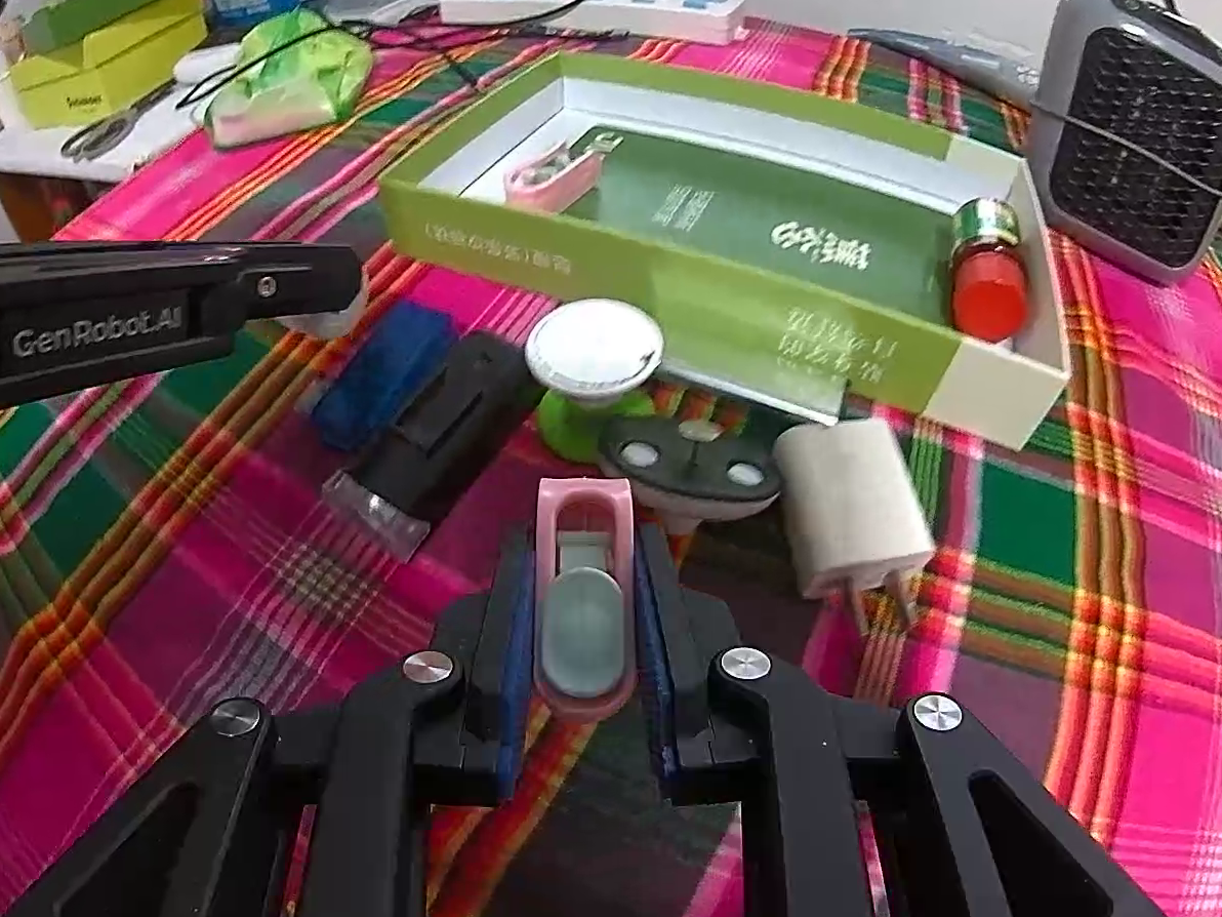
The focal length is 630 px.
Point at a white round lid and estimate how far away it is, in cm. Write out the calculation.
Location: (588, 348)
Edges: (526, 350), (662, 350)
Size in pixels = 662 - 526 = 136 px
Physical size ~ 3.4 cm
Distance from the camera = focal length * physical size / size in pixels = 630 * 3.4 / 136 = 15.8 cm
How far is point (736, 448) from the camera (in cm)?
15.6
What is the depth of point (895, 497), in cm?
13.6
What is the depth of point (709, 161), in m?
0.27
